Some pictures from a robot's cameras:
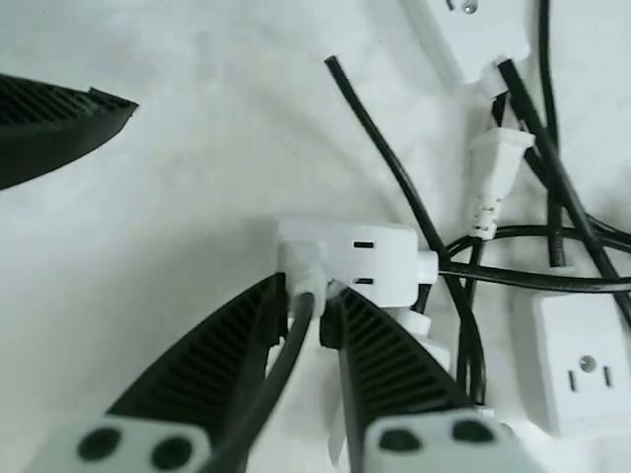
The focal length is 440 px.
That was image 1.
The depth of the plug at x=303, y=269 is 13.1cm.
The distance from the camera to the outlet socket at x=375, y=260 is 14.9cm.
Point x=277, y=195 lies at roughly 16.6cm from the camera.
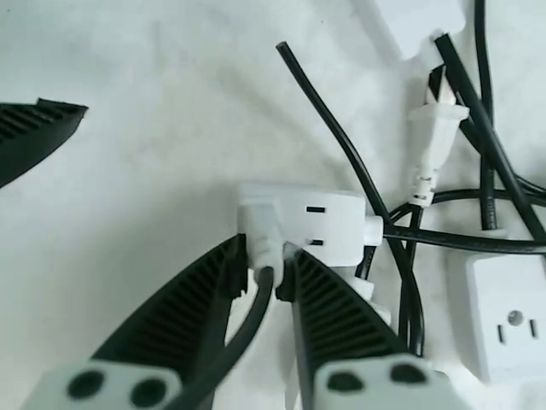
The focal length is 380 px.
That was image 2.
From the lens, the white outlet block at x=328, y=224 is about 14.0cm away.
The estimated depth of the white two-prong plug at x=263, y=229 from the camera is 12.9cm.
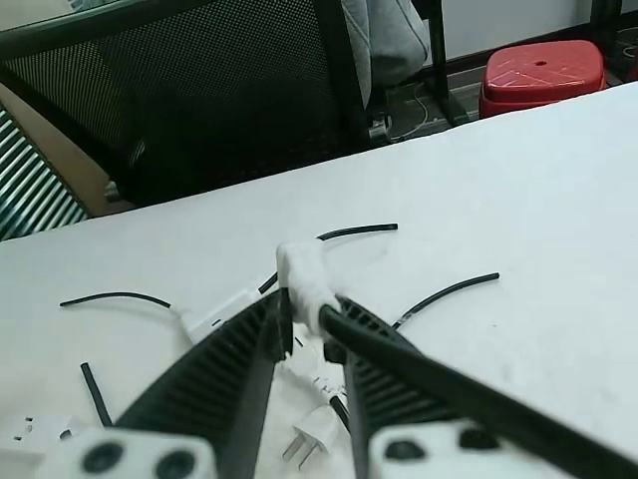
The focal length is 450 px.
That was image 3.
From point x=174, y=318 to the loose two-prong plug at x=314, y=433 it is 15.9cm.
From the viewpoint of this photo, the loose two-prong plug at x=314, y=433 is 23.8cm away.
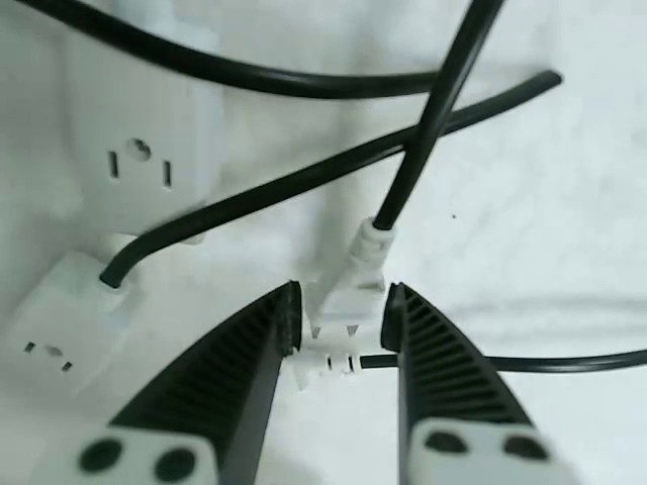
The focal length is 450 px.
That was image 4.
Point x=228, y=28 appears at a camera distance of 10.3cm.
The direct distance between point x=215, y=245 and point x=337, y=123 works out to 5.2cm.
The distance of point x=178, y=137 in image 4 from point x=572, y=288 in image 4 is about 12.2cm.
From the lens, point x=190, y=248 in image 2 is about 15.2cm away.
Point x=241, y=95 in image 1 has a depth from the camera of 16.9cm.
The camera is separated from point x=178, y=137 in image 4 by 9.8cm.
